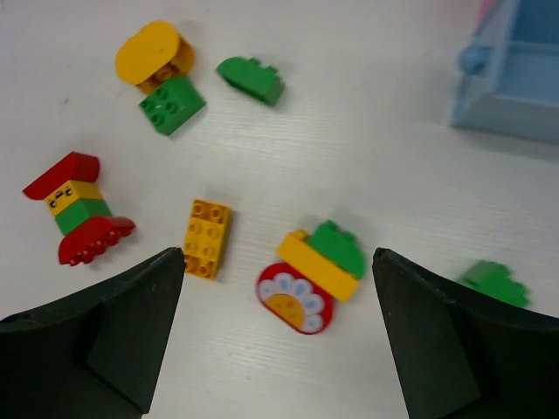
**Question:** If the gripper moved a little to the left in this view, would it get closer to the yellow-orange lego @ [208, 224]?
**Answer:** yes

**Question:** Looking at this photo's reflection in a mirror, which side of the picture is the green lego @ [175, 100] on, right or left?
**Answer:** right

